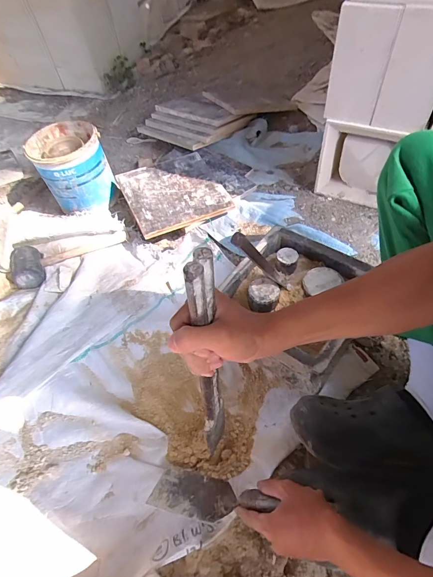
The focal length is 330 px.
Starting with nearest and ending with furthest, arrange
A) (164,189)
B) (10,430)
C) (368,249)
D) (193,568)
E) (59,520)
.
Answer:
1. (193,568)
2. (59,520)
3. (10,430)
4. (368,249)
5. (164,189)

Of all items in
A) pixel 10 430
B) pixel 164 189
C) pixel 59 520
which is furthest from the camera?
pixel 164 189

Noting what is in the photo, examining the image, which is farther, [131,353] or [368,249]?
[368,249]

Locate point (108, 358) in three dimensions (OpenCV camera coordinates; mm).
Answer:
(-223, 145, 685)

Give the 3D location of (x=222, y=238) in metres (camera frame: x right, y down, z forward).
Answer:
(0.017, -0.129, 0.850)

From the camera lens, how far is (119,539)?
0.50m

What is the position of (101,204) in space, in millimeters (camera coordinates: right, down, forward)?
(-308, -224, 899)

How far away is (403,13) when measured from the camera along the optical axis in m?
0.56

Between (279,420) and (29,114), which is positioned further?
(29,114)

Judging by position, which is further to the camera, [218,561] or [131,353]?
[131,353]

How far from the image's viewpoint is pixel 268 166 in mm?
987

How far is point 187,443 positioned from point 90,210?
62.7cm

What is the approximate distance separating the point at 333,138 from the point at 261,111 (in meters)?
0.44

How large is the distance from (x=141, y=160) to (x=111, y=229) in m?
0.30

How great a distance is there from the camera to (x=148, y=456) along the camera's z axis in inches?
22.17

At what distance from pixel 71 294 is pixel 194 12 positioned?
161.0cm

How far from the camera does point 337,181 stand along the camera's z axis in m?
0.86

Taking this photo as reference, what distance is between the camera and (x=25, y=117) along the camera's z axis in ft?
4.10

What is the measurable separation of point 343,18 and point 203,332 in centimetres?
65.0

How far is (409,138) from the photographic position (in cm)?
50.5

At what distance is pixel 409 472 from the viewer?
0.45m

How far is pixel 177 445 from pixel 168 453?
0.02m

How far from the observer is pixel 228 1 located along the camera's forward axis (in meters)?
1.70
